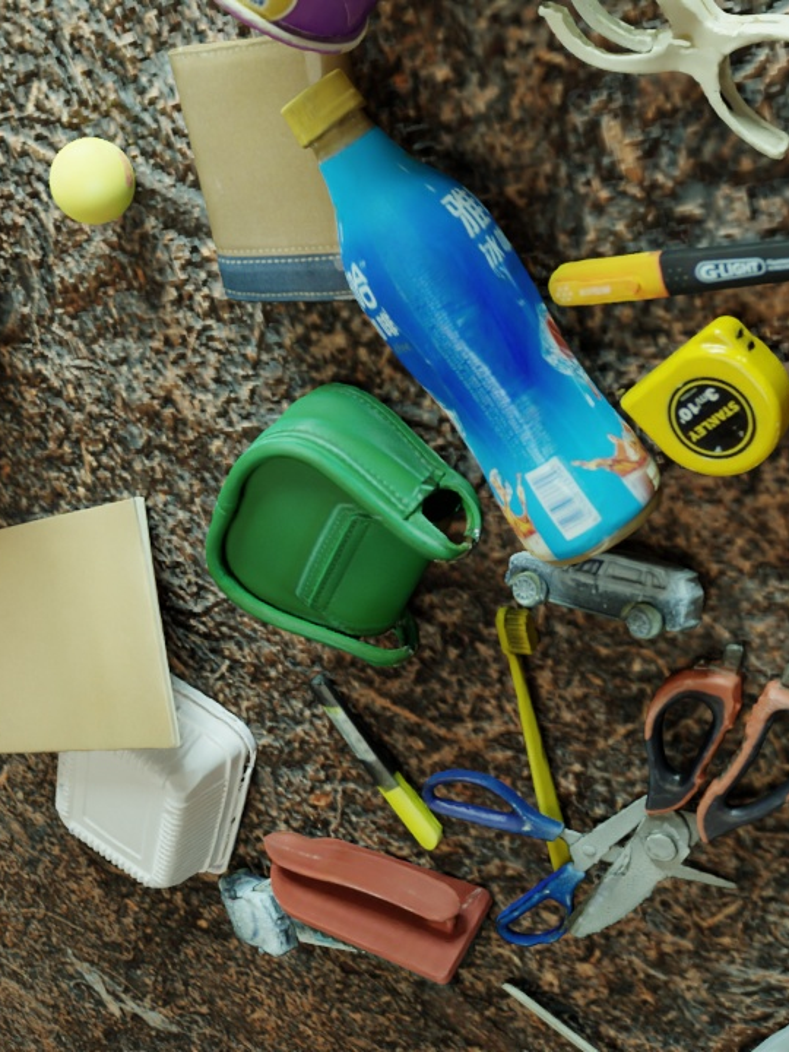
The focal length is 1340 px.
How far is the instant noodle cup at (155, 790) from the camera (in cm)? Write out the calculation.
Edges: (172, 675), (171, 886)
Real size across the view ~ 14.2 cm
Size in pixels = sqrt((172 - 171)**2 + (886 - 675)**2) = 211 px
Depth = focal length * real size / size in pixels = 1340 * 14.2 / 211 = 90.2 cm
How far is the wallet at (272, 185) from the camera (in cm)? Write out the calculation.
Edges: (253, 38), (265, 302)
Real size across the view ~ 11.6 cm
Size in pixels = sqrt((265 - 253)**2 + (302 - 38)**2) = 264 px
Depth = focal length * real size / size in pixels = 1340 * 11.6 / 264 = 58.9 cm
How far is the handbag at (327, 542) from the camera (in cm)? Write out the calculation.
Edges: (393, 410), (270, 625)
Real size across the view ~ 12.1 cm
Size in pixels = sqrt((393 - 270)**2 + (625 - 410)**2) = 248 px
Depth = focal length * real size / size in pixels = 1340 * 12.1 / 248 = 65.4 cm
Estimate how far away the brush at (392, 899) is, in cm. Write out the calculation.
Edges: (264, 845), (479, 929)
Real size across the view ~ 14.2 cm
Size in pixels = sqrt((479 - 264)**2 + (929 - 845)**2) = 231 px
Depth = focal length * real size / size in pixels = 1340 * 14.2 / 231 = 82.4 cm
